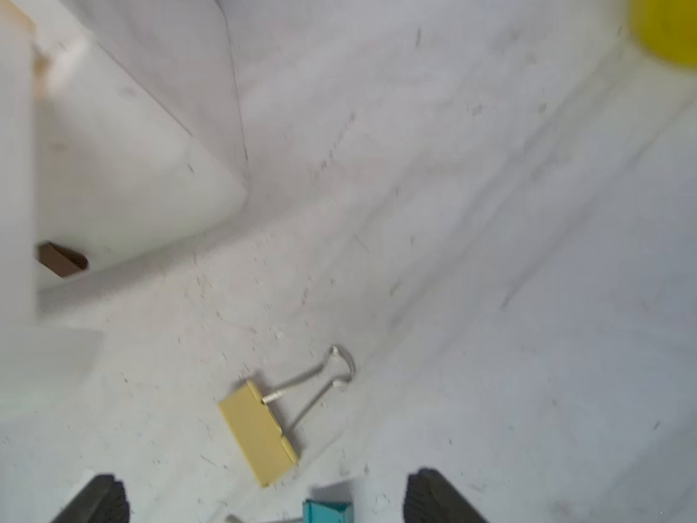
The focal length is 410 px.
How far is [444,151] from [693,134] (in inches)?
4.45

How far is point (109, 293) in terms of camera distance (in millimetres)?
295

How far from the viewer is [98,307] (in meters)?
0.29

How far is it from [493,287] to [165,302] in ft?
0.70

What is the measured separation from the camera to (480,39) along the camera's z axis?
28.3cm

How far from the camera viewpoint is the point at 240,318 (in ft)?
0.88

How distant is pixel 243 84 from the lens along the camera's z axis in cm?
31.7

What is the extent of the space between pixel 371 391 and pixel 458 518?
162 millimetres

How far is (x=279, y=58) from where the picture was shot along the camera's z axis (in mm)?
315

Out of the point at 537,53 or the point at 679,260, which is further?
the point at 537,53

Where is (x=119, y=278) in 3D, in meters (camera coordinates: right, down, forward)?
(-0.183, 0.013, 0.296)

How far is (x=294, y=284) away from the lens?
0.27 meters

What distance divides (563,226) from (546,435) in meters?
0.10

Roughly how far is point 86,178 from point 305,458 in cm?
19.4

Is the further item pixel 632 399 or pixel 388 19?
pixel 388 19

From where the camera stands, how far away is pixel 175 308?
0.28 metres

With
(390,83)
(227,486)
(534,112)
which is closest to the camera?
(227,486)

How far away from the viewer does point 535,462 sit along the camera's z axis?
21.9cm

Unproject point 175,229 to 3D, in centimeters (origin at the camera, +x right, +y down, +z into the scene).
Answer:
(-12.5, -2.2, 27.6)

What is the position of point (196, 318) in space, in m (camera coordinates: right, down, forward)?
(-0.108, 0.037, 0.274)

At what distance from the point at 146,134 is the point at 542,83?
22.7 centimetres

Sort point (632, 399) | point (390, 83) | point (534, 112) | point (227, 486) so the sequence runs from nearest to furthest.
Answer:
point (632, 399), point (227, 486), point (534, 112), point (390, 83)
